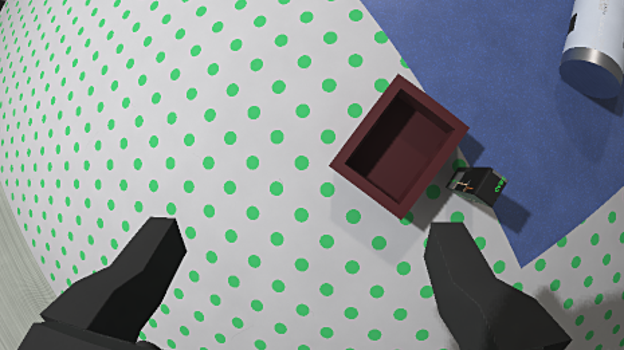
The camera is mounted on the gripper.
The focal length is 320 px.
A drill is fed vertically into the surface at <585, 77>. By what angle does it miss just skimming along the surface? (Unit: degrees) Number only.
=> 0
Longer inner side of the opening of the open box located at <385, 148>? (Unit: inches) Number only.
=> 3.0
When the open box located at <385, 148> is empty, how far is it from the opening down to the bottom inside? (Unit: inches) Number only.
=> 1.2
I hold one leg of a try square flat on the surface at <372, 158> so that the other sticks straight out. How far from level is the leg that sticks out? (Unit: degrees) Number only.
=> 90
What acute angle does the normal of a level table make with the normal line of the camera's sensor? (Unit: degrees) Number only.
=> 11
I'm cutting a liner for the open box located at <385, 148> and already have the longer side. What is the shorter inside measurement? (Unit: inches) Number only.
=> 2.2
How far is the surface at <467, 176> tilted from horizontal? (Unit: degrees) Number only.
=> 90
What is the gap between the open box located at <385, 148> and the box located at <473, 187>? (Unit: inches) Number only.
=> 0.8
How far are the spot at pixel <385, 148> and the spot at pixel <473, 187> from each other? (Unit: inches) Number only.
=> 3.7
